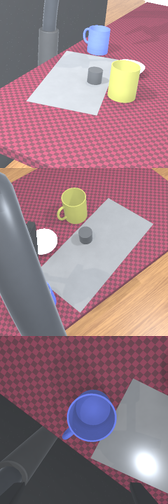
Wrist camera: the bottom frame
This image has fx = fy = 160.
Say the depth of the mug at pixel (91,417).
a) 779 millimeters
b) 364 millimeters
b
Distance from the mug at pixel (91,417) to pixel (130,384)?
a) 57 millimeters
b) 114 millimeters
b
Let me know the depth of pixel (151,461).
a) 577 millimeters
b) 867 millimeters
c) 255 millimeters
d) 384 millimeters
d
